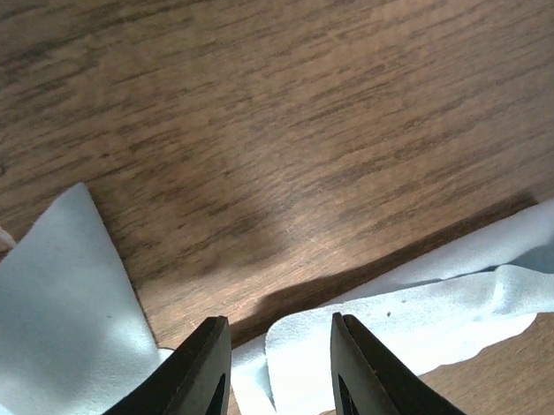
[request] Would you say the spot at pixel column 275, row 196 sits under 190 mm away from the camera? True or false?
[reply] True.
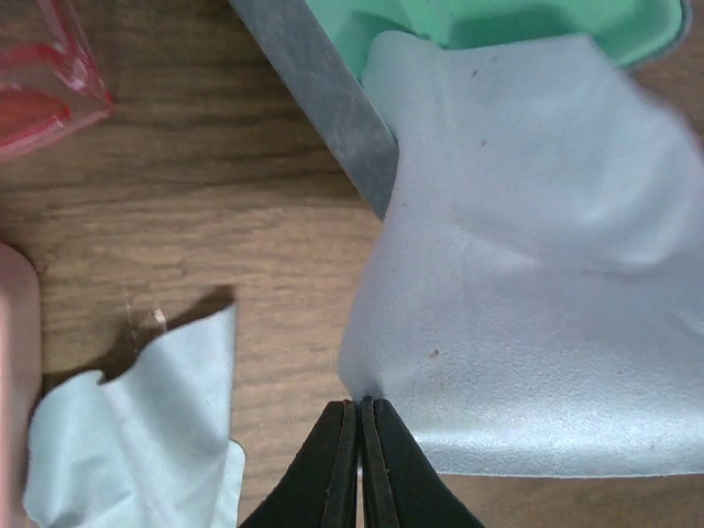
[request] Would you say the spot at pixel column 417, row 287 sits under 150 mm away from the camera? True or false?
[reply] True.
